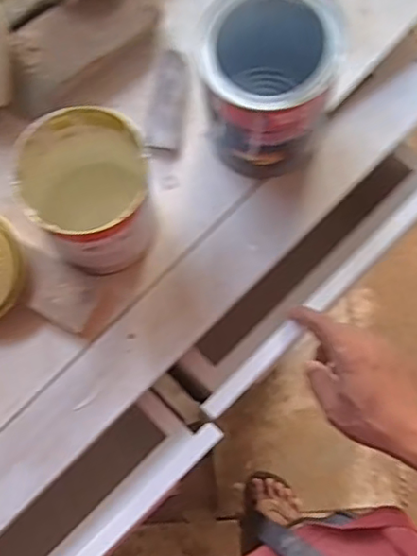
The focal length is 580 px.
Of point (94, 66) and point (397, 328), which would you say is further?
point (397, 328)

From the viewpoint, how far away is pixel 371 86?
608 mm

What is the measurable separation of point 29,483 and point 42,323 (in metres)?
0.138

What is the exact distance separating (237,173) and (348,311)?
943 mm

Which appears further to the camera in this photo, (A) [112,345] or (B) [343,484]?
(B) [343,484]

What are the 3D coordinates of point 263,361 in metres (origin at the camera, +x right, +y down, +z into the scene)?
(0.051, 0.079, 0.549)

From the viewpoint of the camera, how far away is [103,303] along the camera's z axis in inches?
20.48

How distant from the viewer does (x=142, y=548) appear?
1244mm

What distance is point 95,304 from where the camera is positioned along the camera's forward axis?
0.518m

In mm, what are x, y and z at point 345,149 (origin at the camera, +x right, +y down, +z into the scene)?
(130, -122, 582)

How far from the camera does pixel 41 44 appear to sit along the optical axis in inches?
22.09

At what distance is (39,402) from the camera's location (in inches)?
19.29

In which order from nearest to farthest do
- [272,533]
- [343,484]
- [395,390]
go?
[395,390], [272,533], [343,484]

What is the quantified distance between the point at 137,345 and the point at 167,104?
0.237 meters

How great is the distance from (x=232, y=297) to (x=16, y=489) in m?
0.250

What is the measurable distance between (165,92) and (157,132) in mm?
43

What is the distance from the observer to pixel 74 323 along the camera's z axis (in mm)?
512

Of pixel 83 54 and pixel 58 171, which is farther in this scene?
pixel 83 54

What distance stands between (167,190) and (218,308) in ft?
0.410

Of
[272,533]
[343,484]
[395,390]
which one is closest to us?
[395,390]

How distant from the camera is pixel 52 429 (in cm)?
48.5

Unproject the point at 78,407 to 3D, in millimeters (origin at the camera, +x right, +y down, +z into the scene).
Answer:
(-113, 112, 496)

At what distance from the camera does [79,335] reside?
0.510 metres
